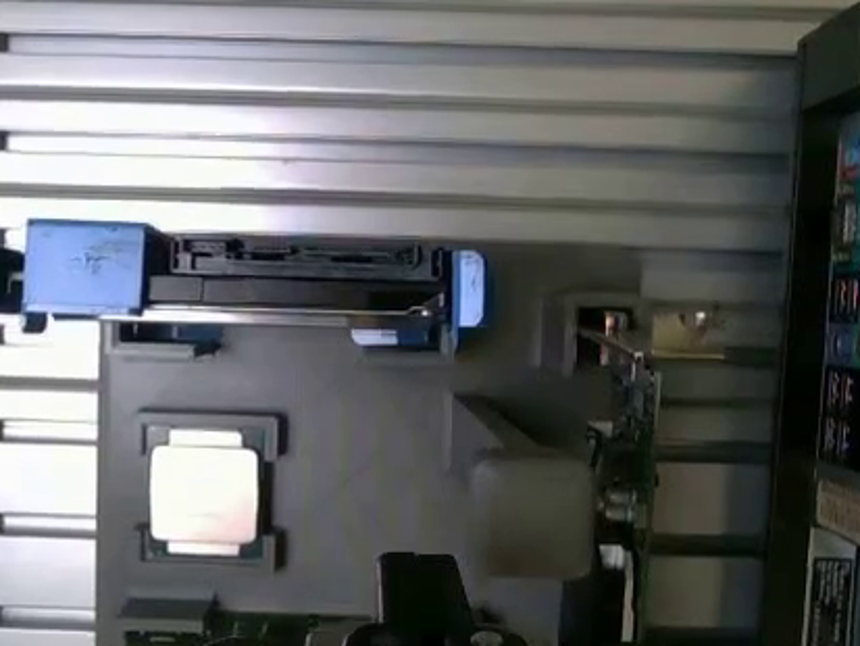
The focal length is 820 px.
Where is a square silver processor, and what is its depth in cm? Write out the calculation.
Position in the image: (203, 474)
Edges: (205, 430), (205, 555)
Size in pixels = 555 − 430 = 125 px
Real size ≈ 5.0 cm
Distance = focal length × real size / size in pixels = 820 × 5.0 / 125 = 32.8 cm
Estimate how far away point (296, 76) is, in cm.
33.3
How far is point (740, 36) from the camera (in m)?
0.33
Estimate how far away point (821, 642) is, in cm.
32.0
